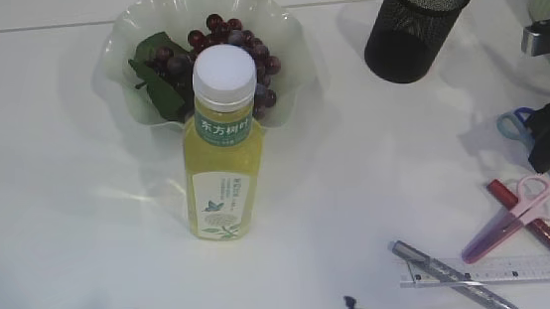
Is the bottle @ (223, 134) at a larger or smaller distance from the camera than the pen holder @ (413, 25)? Say farther or closer.
Answer: closer
Destination is the scissors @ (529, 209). Moving the bottle there: closer to the camera or farther from the camera?
Answer: farther
Is the bottle more than 100 mm wide from edge to edge?
Answer: no
If the robot picked up the bottle, which horizontal direction would it need to carry it to reach the scissors?
Answer: right
in the frame, does the pen holder @ (413, 25) sit left or right of the scissors?
Answer: left
On the screen, which way vertically is the scissors from the bottle? Up or down?
Answer: down
Down or up in the picture: which way must the bottle go to end up at the pen holder @ (413, 25)?
Answer: up
